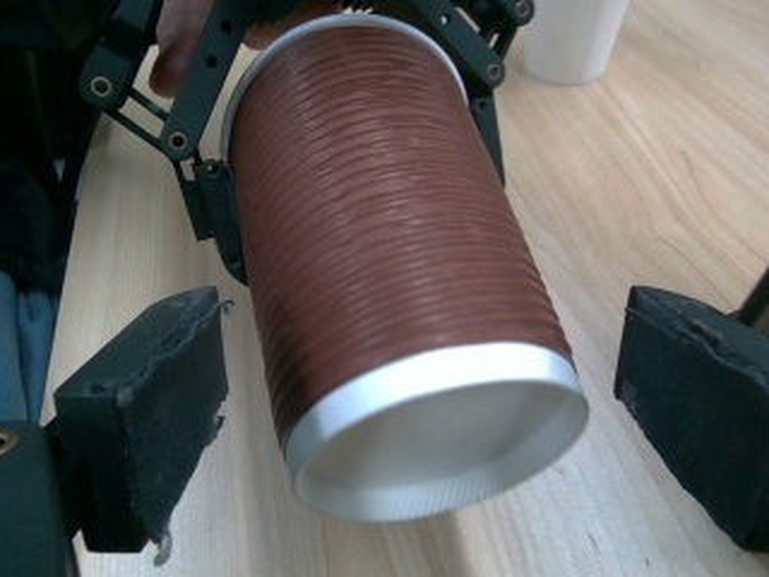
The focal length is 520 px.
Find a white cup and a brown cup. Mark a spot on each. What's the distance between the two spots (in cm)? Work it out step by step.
White cup: pixel (573, 30), depth ≈ 31.7 cm
Brown cup: pixel (431, 407), depth ≈ 9.5 cm
Offset in the image plane ≈ 20.9 cm
Depth offset = 31.7 - 9.5 = 22.2 cm
Straight-line distance = √(offset in the image plane² + depth offset²) = √(20.9² + 22.2²) = 30.5 cm
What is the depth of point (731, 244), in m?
0.251
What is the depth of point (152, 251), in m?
0.292
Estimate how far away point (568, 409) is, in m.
0.100
